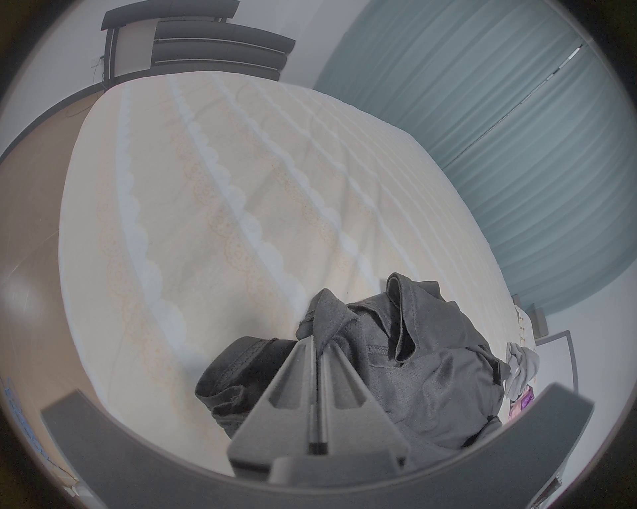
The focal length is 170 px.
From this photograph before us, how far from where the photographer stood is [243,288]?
103 mm

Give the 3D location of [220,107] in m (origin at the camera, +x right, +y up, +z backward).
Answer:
(-0.128, 0.194, -0.164)

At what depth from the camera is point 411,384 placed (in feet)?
0.392

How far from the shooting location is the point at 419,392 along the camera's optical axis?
0.394 ft

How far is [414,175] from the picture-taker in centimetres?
40.6

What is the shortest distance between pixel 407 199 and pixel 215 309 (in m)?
0.330

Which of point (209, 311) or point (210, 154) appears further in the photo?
point (210, 154)

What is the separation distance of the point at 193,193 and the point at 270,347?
0.122m

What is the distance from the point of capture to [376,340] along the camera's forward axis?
4.71 inches

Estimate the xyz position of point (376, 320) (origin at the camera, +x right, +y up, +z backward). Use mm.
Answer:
(45, -51, -124)

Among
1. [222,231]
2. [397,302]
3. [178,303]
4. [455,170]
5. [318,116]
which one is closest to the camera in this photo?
[178,303]

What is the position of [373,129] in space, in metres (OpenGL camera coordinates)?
(0.170, 0.381, -0.439)

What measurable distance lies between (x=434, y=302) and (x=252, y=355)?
15.7 cm

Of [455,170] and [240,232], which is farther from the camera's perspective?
[455,170]

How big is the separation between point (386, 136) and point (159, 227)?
0.640 m

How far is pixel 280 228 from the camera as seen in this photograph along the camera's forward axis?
135mm

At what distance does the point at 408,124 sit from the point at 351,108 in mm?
1094

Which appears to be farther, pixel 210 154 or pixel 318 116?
pixel 318 116

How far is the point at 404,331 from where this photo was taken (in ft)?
0.391

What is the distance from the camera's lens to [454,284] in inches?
10.02

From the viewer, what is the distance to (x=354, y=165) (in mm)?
243

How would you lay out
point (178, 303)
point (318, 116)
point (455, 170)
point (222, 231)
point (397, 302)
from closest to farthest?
point (178, 303)
point (222, 231)
point (397, 302)
point (318, 116)
point (455, 170)

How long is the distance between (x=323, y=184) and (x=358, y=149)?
0.168m
